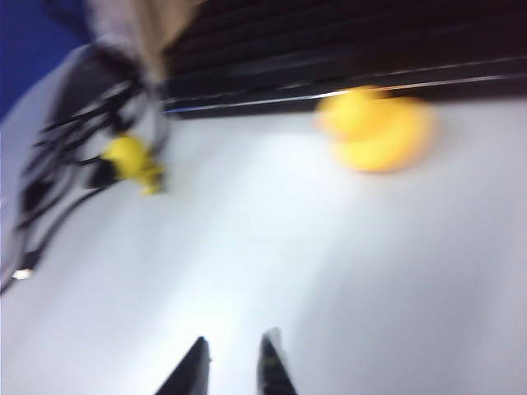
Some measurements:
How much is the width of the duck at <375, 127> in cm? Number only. 6.9
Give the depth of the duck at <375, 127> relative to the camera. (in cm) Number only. 19.9
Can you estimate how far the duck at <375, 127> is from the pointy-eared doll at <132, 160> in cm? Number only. 17.5
